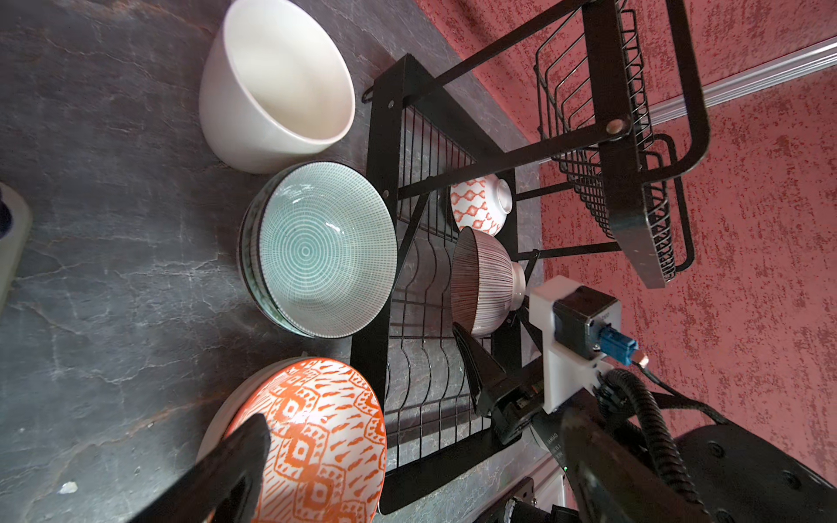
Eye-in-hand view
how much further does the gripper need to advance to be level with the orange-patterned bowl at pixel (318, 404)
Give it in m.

about 0.100 m

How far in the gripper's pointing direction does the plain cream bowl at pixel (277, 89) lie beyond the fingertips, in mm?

about 202 mm

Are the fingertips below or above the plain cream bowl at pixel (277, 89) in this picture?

below

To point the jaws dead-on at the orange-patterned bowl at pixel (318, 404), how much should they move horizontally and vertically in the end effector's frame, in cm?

7.5 cm left and 11.3 cm down

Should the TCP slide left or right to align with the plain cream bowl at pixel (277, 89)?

left

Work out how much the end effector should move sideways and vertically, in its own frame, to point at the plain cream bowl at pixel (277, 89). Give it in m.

0.105 m left and 0.096 m up

